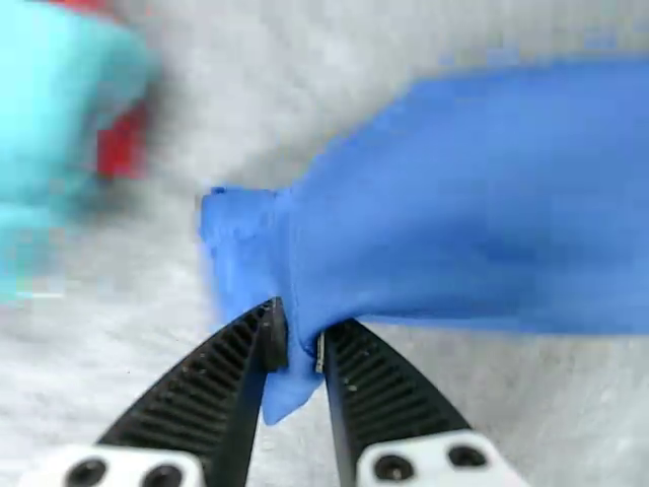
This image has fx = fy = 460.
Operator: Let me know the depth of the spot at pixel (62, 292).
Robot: around 19.3 centimetres
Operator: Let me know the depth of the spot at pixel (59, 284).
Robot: around 19.2 centimetres
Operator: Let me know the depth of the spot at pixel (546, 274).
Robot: around 18.3 centimetres
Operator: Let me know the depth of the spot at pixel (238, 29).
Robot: around 15.9 centimetres
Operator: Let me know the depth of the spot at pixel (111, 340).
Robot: around 20.2 centimetres
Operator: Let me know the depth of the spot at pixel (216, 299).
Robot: around 19.4 centimetres
